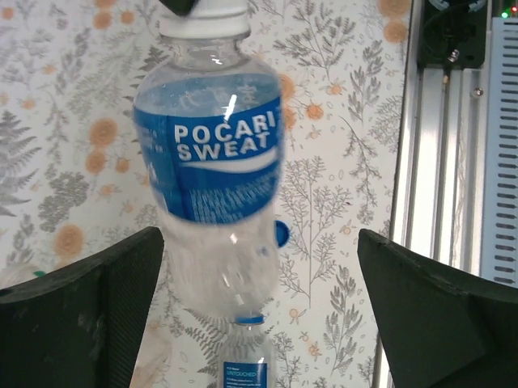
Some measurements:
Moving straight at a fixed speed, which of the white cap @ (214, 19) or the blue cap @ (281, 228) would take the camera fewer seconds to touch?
the white cap
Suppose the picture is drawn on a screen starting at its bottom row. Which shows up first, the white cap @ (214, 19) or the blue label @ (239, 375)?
the blue label
